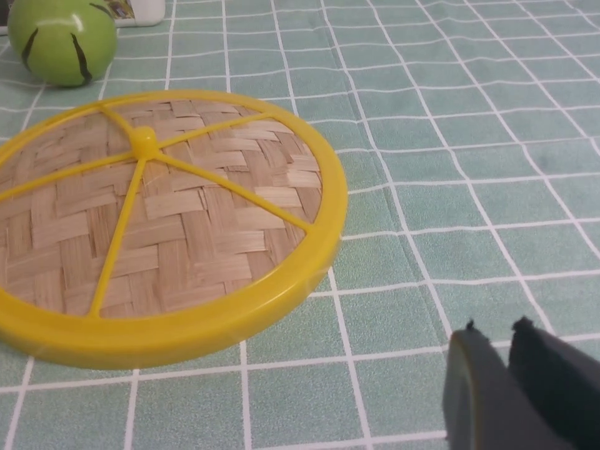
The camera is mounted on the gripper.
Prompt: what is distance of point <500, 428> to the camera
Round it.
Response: 8 centimeters

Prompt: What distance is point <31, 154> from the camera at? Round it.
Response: 32 centimeters

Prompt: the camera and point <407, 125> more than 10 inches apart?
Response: yes

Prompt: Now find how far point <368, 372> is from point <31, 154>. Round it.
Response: 23 centimeters

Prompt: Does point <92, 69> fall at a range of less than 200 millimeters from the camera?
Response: no

